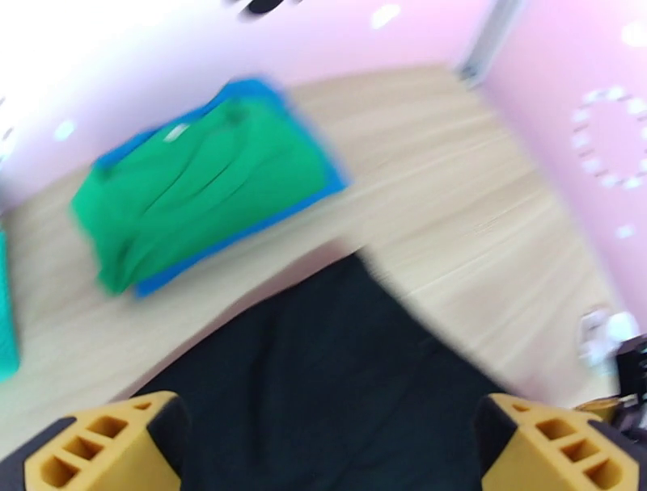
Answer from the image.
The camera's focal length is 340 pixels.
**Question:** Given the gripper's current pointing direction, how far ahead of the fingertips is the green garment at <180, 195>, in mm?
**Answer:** 217 mm ahead.

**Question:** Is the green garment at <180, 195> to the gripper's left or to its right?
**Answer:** Going by the photo, left.

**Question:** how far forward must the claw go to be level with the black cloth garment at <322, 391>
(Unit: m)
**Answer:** 0.140 m or so.

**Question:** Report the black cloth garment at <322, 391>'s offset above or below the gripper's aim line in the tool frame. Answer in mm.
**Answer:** Shift 158 mm down.

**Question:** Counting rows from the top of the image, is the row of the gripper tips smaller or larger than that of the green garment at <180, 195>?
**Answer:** The row number is larger for the gripper tips.

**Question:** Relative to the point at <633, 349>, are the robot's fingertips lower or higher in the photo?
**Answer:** The robot's fingertips are lower in the photo.

